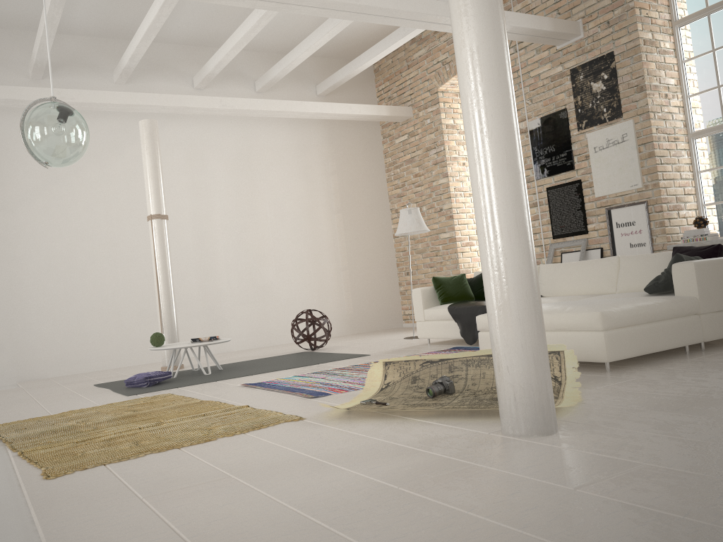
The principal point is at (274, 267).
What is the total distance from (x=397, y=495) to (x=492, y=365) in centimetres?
219

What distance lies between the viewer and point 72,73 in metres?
8.93

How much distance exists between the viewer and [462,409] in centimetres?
325

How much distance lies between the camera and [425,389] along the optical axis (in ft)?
13.8

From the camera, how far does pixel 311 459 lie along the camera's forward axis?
9.11ft

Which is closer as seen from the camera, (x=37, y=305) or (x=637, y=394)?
(x=637, y=394)

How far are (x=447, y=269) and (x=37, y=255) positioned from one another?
613 centimetres

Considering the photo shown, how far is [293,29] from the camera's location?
31.5 feet

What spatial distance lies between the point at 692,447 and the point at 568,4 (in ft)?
22.8

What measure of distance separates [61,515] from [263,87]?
8.60 meters

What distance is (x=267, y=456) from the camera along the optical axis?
292cm

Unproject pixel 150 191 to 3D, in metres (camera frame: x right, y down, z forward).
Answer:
(-1.53, -0.94, 7.75)

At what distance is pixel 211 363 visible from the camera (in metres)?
7.93

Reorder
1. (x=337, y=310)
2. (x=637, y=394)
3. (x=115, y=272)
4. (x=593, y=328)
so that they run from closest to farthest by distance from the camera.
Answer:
(x=637, y=394) < (x=593, y=328) < (x=115, y=272) < (x=337, y=310)

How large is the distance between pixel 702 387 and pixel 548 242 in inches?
200

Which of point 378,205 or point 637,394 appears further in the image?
point 378,205

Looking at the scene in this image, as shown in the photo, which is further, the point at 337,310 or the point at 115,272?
the point at 337,310

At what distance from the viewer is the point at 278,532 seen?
6.41ft

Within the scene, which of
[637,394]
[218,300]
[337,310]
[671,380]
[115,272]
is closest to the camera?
[637,394]

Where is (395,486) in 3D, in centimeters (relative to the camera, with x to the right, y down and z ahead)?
(44, 79, 228)

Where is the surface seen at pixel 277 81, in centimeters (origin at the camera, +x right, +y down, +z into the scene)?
(5, -291, 983)

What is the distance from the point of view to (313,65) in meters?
10.8

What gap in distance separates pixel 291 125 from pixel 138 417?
23.2 feet
